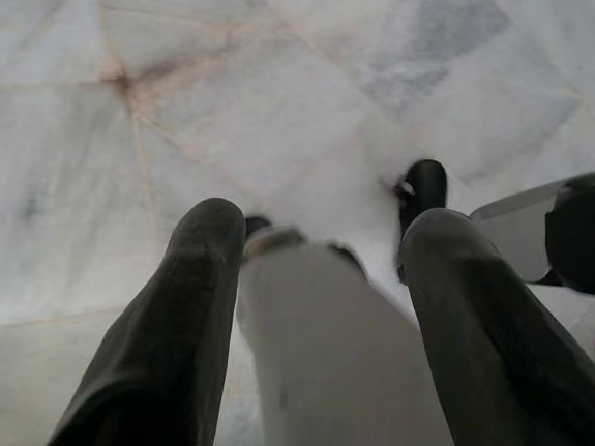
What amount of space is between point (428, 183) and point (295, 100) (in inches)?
9.16

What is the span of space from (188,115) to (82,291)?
0.974ft

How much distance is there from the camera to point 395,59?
62.8 centimetres

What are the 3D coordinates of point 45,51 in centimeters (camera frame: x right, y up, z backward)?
(-34.2, 23.3, -56.0)

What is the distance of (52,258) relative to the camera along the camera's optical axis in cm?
59.8

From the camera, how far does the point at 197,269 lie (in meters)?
0.071

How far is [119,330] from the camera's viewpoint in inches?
2.45

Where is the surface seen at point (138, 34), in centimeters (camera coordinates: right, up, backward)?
(-22.0, 26.0, -57.3)

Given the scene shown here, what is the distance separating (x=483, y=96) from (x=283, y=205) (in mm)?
358

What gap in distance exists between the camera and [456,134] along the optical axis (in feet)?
2.154

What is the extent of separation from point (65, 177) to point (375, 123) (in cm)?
45.2

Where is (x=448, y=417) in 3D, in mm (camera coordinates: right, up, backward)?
(29, -37, -81)

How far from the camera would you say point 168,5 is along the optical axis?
0.574m

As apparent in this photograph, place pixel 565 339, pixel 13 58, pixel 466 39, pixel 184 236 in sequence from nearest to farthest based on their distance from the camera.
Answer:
pixel 565 339
pixel 184 236
pixel 13 58
pixel 466 39

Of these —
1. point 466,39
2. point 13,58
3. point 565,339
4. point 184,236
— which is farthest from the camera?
point 466,39

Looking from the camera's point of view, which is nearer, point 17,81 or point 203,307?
point 203,307

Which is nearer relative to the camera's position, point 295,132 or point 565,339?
point 565,339

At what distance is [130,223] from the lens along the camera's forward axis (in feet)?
1.980

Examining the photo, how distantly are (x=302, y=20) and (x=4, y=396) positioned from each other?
0.696 meters

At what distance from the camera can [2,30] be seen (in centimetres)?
55.1

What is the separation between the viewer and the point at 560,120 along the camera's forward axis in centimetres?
68.1

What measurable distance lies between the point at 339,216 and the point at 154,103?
0.314 metres

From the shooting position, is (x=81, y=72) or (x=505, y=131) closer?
(x=81, y=72)
